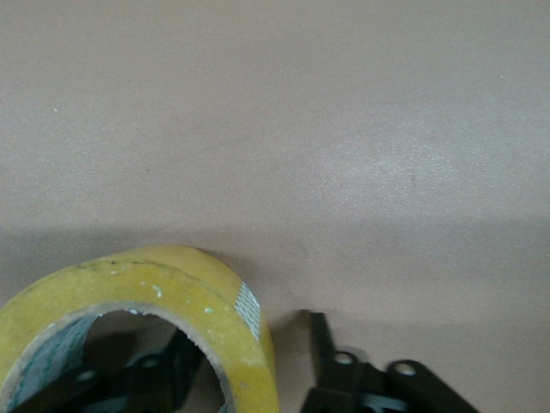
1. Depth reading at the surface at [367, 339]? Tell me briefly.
Estimated at 15.4cm.
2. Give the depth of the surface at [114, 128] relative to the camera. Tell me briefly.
About 15.0cm.
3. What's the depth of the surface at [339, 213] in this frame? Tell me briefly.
15.5cm, roughly.
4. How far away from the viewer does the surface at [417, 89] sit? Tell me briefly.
The camera is 15.9cm from the surface at [417, 89].
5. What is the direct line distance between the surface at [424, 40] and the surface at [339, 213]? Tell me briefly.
Roughly 9.4cm.
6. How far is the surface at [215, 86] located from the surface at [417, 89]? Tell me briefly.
Looks like 9.6cm.
